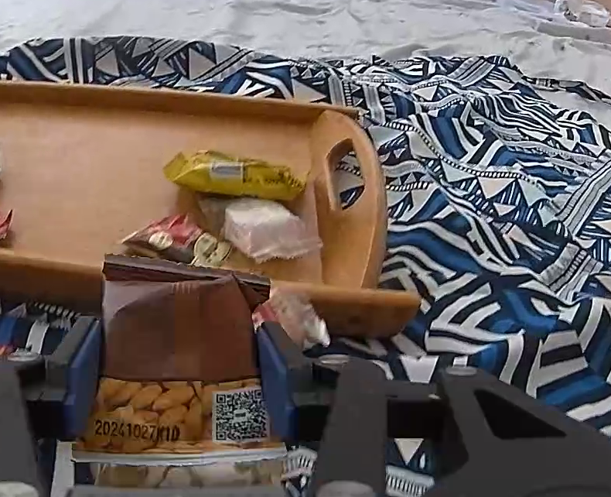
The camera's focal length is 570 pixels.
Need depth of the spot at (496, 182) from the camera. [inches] approximately 16.5 in
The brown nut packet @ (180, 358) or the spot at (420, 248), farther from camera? the spot at (420, 248)
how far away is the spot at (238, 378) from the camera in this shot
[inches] approximately 5.1 in
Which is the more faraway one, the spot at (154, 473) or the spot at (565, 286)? the spot at (565, 286)
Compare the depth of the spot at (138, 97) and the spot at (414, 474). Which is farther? the spot at (138, 97)
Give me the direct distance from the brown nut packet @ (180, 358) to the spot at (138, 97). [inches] approximately 14.2 in
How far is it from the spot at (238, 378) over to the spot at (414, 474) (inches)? approximately 4.1 in
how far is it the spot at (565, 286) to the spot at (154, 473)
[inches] approximately 11.4 in
